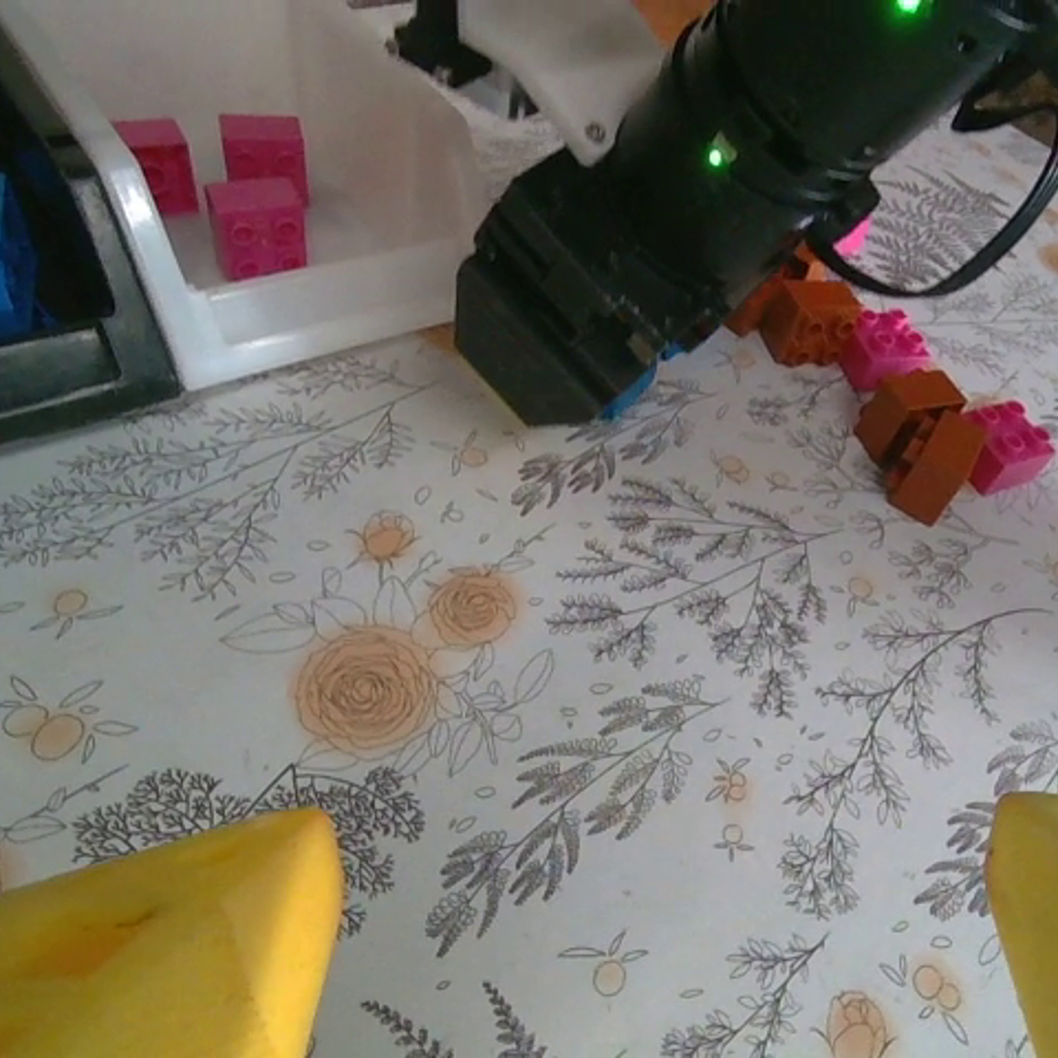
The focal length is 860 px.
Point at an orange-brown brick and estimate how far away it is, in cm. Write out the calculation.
Position in the image: (807, 325)
Endpoints: (761, 322), (854, 322)
Size in pixels = 854 - 761 = 93 px
Real size ≈ 4.1 cm
Distance = focal length × real size / size in pixels = 860 × 4.1 / 93 = 37.9 cm
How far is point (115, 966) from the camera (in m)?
0.06
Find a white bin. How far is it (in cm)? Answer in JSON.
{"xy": [397, 210], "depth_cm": 35.4}
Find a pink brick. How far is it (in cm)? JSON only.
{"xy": [157, 142], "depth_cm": 33.4}
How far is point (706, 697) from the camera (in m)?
0.27
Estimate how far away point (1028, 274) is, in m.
0.49
